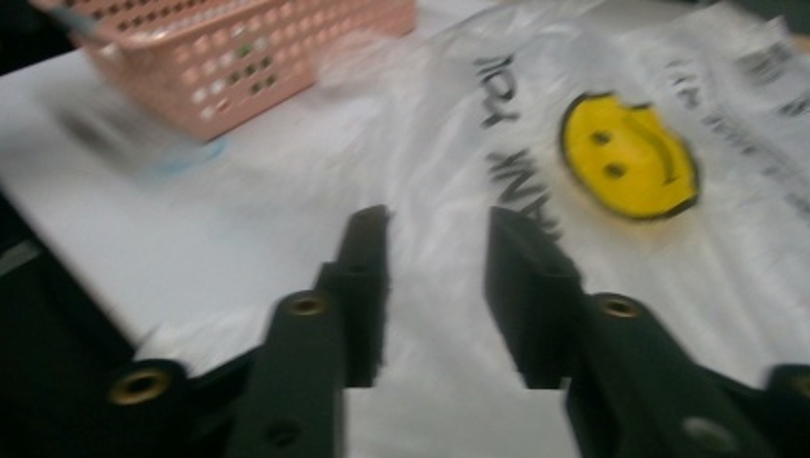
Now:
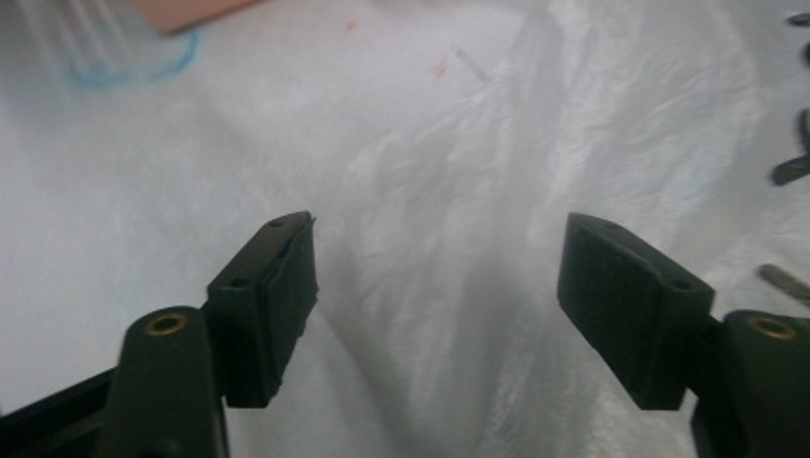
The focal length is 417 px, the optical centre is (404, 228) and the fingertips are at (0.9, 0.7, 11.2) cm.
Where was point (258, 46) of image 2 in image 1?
[255, 138]
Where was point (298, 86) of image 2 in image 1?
[280, 149]
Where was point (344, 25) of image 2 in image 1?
[296, 121]
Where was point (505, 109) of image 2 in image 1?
[380, 134]
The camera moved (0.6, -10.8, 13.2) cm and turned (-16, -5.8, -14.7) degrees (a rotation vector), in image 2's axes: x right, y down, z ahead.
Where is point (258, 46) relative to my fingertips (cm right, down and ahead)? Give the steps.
In image 1: (255, 138)
Lens distortion: small
Without the rotation = (255, 138) rotated by (16, 5.8, 14.7) degrees = (332, -24)
Parallax in x = 332 - 258 = 74 px
Pixels from centre = 332 - 404 = -72 px
Depth = (focal length * move right - pixels from centre * move ahead) / parallax = (417 * 0.6 - (-72) * 13.2) / 74 = (250.2 - (-950.4)) / 74 = 1200.6 / 74 = 16.2 cm
Right of the camera = (x - centre x) * depth / focal length = (258 - 404) * 16.2 / 417 = -5.7 cm
Down from the camera = (y - centre y) * depth / focal length = (46 - 228) * 16.2 / 417 = -7.1 cm
From the fingertips = (right, down, depth) - fingertips = (-5.7, -7.1, 16.2) - (0.9, 0.7, 11.2) = (-6.6, -7.8, 5.0) cm
Between the fingers? no
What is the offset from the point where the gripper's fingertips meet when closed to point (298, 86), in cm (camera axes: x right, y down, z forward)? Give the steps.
In image 1: (280, 149)
Lens distortion: small
Without the rotation = (280, 149) rotated by (16, 5.8, 14.7) degrees = (355, -5)
Parallax in y = -5 - 86 = -91 px
Pixels from centre = -5 - 228 = -233 px
Depth = (focal length * move down - pixels from centre * move ahead) / parallax = (417 * (-10.8) - (-233) * 13.2) / (-91) = (-4503.6 - (-3075.6)) / (-91) = -1428 / (-91) = 15.7 cm
Right of the camera = (x - centre x) * depth / focal length = (298 - 404) * 15.7 / 417 = -4.0 cm
Down from the camera = (y - centre y) * depth / focal length = (86 - 228) * 15.7 / 417 = -5.3 cm
From the fingertips = (right, down, depth) - fingertips = (-4.0, -5.3, 15.7) - (0.9, 0.7, 11.2) = (-4.9, -6.0, 4.5) cm
Between the fingers? no
